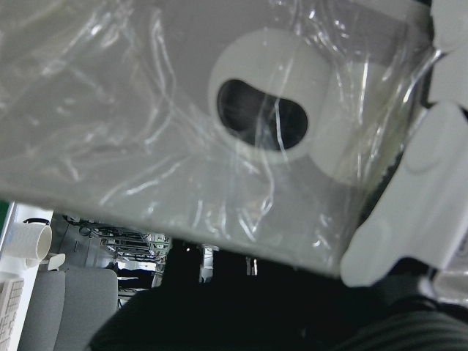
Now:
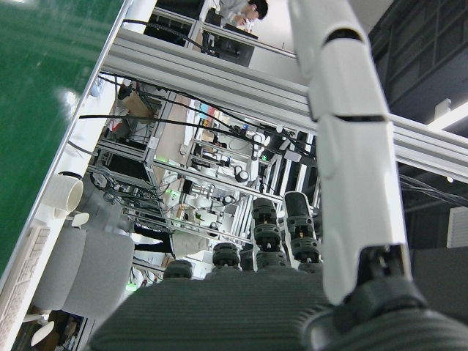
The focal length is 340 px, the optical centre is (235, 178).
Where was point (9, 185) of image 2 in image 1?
out of view
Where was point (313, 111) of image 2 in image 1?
moved
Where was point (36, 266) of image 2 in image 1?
[15, 321]
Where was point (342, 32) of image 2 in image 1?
moved
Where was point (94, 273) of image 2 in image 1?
[79, 314]
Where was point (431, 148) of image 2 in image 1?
hidden
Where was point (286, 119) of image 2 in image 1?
hidden
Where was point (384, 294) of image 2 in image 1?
on the gripper
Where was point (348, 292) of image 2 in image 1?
on the gripper
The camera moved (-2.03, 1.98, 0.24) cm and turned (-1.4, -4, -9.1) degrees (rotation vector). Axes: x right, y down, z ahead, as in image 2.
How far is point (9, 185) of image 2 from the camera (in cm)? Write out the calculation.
Match in image 1: out of view, so can't triangulate
Estimated depth ≈ 23.3 cm
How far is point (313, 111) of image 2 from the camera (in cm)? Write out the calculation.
Match in image 1: it moved, so can't triangulate
Estimated depth ≈ 10.4 cm
